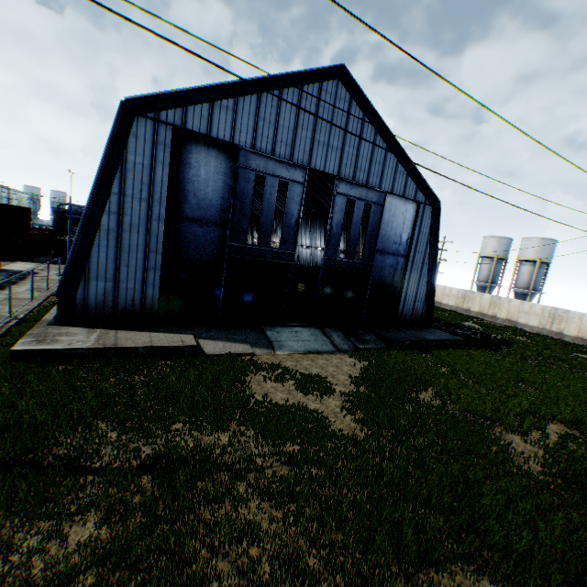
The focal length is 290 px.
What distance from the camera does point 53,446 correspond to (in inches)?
297

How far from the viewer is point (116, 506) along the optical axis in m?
6.14

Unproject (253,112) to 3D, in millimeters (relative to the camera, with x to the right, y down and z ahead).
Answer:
(-2273, -10319, 16719)

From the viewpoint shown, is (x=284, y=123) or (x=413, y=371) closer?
(x=413, y=371)

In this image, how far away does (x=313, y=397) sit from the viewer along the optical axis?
12.4 m

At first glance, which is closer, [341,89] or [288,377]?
[288,377]

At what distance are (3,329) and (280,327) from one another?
1417cm

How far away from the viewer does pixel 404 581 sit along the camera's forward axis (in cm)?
566

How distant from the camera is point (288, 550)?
557cm

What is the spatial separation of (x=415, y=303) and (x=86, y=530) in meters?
25.7

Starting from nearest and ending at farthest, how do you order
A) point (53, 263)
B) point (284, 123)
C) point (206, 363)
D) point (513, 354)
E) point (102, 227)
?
point (206, 363) → point (102, 227) → point (284, 123) → point (513, 354) → point (53, 263)

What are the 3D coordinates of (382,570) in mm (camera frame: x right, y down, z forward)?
(1784, 5517, 5855)

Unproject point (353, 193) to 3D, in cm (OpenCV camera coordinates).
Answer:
(424, -708, 2070)

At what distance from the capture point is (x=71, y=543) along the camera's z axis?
5.36m

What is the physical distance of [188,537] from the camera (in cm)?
593

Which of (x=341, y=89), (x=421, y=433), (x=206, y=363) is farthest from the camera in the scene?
(x=341, y=89)

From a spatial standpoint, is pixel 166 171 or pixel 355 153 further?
pixel 355 153

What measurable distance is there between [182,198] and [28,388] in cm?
1110

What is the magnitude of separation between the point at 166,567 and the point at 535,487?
9.84 metres

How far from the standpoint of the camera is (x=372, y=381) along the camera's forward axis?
14336 millimetres

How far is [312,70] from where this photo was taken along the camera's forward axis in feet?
57.1

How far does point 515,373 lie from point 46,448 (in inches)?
927

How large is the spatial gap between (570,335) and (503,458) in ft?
112
